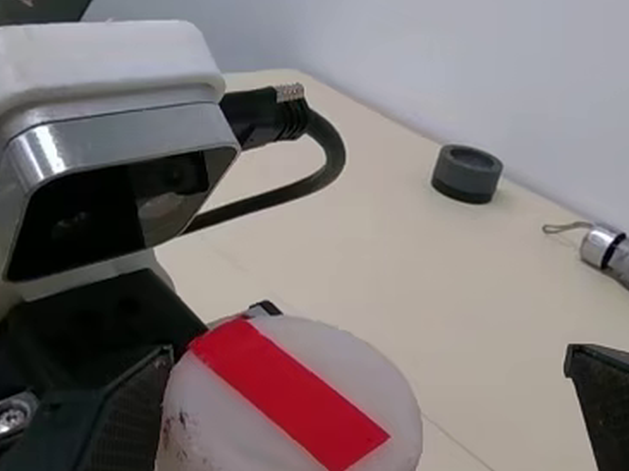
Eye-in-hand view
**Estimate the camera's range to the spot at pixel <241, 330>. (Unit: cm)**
Maybe 11.6 cm.

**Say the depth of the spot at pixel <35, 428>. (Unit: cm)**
Looks like 7.1 cm.

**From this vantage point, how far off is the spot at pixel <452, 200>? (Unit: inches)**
The spot at pixel <452, 200> sits about 26.5 in away.

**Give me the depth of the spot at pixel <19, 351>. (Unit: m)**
About 0.152 m from the camera.

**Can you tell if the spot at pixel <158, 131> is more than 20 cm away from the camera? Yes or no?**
no

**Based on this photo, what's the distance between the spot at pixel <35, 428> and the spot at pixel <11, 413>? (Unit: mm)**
85 mm or so.

